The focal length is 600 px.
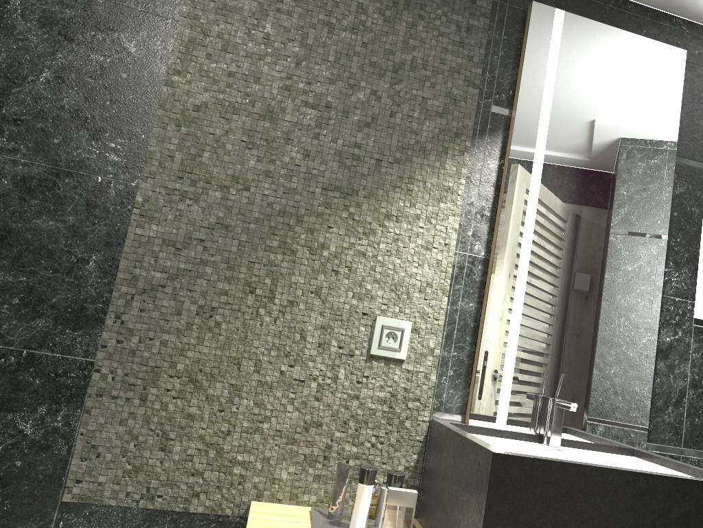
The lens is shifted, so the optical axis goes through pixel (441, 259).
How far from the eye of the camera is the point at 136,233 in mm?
1860

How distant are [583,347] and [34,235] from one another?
180cm

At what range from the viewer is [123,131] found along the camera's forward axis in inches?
74.4

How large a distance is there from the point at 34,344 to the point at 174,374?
396 mm

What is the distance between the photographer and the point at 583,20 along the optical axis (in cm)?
232

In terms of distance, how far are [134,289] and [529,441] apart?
1366 millimetres

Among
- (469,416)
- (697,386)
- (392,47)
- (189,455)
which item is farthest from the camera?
(697,386)

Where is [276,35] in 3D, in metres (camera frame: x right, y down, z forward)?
(-0.56, -0.77, 2.05)

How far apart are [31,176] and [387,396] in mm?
1282

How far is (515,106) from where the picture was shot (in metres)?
2.21

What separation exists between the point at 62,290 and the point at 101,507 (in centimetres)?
64

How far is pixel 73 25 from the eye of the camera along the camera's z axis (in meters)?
1.89

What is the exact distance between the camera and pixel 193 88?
1958 millimetres

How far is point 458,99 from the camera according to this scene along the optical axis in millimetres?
2191

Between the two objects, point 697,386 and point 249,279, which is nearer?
point 249,279

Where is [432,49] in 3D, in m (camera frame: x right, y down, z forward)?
(-0.03, -0.76, 2.19)

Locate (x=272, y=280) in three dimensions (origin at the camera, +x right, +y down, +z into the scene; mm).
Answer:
(-547, 69, 1946)

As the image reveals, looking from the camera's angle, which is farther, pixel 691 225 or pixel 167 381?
pixel 691 225

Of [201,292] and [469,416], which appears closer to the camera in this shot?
[201,292]

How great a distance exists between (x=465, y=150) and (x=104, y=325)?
4.29 ft

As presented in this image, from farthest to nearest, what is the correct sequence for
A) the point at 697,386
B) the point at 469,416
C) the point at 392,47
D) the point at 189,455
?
the point at 697,386 > the point at 392,47 > the point at 469,416 > the point at 189,455

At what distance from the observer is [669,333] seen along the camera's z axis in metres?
2.30

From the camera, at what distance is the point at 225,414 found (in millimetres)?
1861
